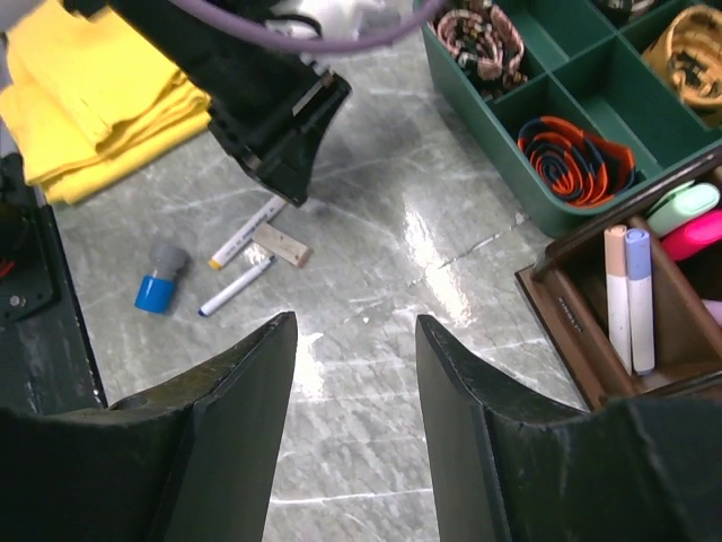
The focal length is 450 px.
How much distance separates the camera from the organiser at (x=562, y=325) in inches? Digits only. 13.2
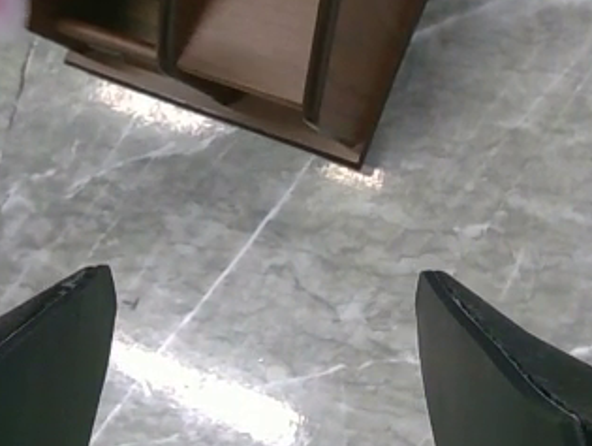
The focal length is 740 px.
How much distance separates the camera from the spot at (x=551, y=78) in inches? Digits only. 14.8
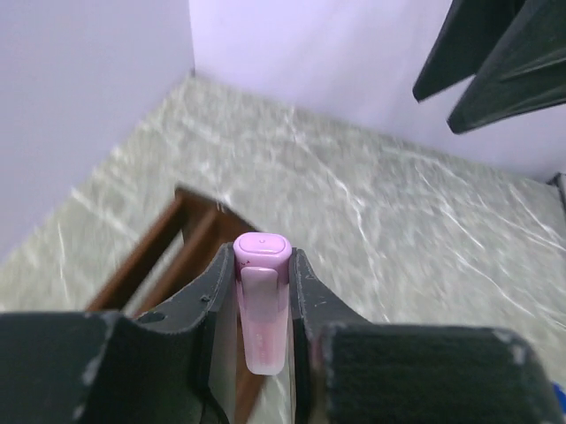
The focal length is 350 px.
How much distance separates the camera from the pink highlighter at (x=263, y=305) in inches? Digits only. 5.7
